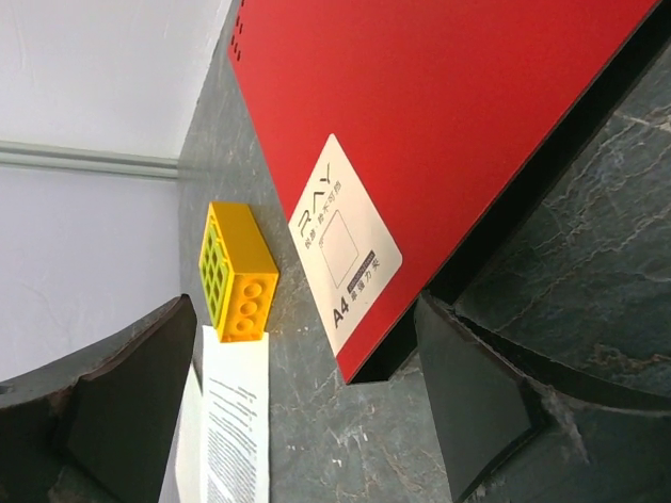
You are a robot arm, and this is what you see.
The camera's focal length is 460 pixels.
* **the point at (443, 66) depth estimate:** 6 in
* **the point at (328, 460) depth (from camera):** 9 in
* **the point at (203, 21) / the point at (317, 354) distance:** 17 in
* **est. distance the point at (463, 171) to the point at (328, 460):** 7 in
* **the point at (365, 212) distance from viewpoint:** 7 in
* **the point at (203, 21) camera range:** 20 in
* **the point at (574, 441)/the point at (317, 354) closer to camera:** the point at (574, 441)
